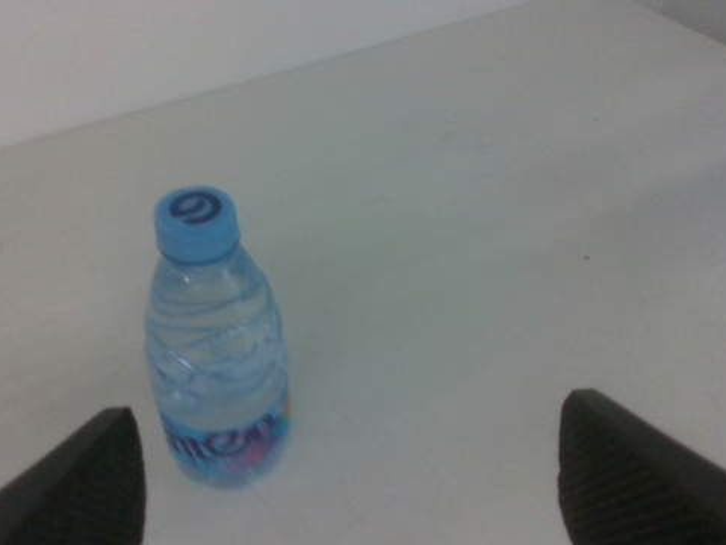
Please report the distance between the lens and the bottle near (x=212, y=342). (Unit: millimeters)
292 mm
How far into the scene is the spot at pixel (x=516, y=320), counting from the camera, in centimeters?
44.6 cm
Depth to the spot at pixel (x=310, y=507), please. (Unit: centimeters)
35.0 cm
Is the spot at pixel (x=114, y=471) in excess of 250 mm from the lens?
No
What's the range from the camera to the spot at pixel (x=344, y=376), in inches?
16.2 in
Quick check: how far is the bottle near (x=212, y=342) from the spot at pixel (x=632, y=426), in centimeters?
21.6 cm
